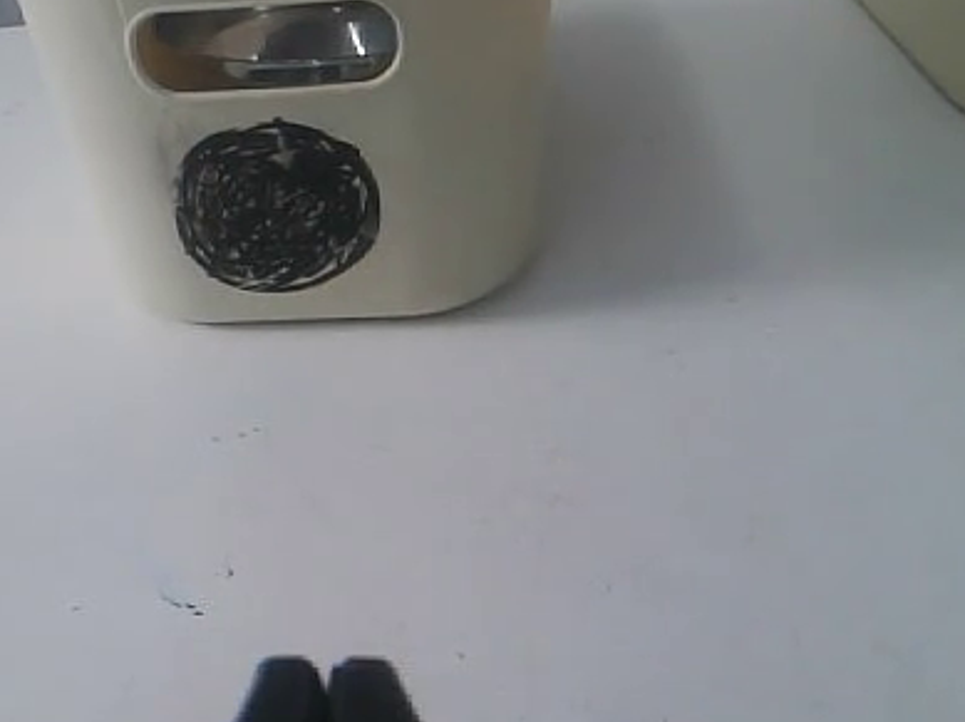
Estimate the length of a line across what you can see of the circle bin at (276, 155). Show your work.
True size: about 15.4 cm
Opposite edges: (58, 101), (544, 101)
Apparent size = 544 - 58 = 486 px
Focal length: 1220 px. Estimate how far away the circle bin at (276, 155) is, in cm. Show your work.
Distance = focal length * true size / apparent size = 1220 * 15.4 / 486 = 38.7 cm
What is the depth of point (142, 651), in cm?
32.0
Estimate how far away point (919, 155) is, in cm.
47.3
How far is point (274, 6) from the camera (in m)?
0.341
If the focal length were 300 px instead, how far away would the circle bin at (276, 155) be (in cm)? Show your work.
Distance = focal length * true size / apparent size = 300 * 15.4 / 486 = 9.5 cm
